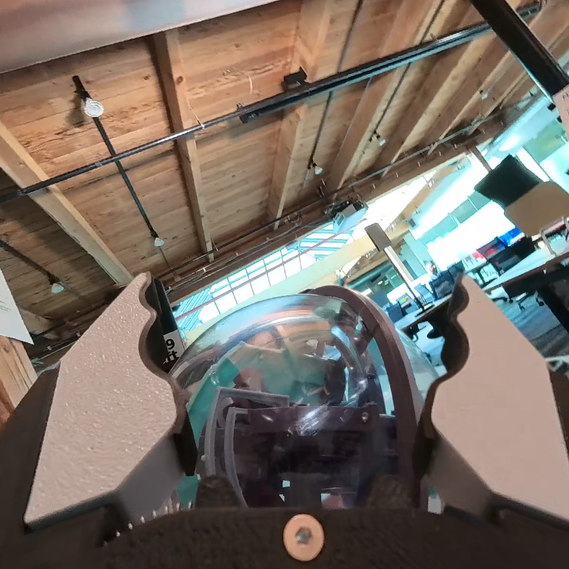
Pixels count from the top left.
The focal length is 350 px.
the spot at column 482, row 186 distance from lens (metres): 1.9
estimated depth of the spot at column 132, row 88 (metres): 2.8
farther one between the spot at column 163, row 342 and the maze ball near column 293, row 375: maze ball near column 293, row 375
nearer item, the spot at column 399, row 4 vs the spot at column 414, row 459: spot at column 414, row 459
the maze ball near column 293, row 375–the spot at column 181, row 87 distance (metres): 3.0
